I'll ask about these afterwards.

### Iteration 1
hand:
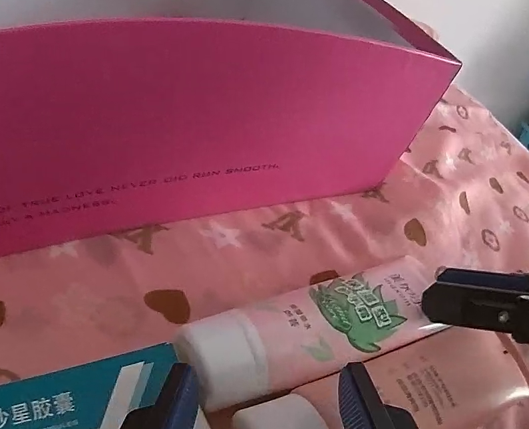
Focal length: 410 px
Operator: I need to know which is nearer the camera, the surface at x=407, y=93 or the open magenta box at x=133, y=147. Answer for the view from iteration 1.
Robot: open magenta box at x=133, y=147

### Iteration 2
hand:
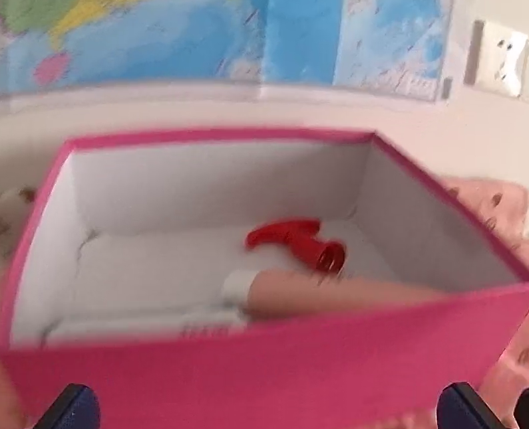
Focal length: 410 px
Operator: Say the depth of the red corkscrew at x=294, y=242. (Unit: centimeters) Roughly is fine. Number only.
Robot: 37
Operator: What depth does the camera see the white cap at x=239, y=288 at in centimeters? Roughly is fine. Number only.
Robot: 29
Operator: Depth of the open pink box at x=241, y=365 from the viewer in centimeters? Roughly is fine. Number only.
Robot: 16
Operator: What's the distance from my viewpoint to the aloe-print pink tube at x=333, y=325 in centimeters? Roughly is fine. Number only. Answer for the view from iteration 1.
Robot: 15
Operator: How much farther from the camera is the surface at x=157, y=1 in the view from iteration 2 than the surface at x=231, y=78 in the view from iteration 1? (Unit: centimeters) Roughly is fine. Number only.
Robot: 18
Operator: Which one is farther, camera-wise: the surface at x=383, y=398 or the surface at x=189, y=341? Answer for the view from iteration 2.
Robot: surface at x=383, y=398
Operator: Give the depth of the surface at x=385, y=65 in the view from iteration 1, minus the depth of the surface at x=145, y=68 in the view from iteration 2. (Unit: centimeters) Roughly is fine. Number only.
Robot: -17
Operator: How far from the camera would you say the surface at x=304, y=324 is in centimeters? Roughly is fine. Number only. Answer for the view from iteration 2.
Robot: 16
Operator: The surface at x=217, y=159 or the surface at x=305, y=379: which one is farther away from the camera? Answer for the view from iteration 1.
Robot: surface at x=217, y=159
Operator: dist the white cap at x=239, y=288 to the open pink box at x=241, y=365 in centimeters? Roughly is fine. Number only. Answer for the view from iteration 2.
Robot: 12
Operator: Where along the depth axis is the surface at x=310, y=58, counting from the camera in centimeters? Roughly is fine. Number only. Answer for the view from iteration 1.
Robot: 16
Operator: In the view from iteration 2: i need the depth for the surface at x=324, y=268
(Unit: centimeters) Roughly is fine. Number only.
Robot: 34
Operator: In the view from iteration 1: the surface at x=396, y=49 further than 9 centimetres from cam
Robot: Yes.
